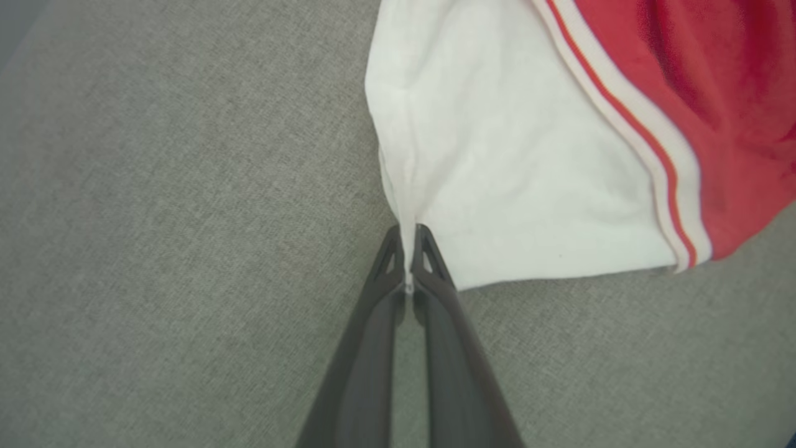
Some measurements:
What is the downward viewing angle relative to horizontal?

86°

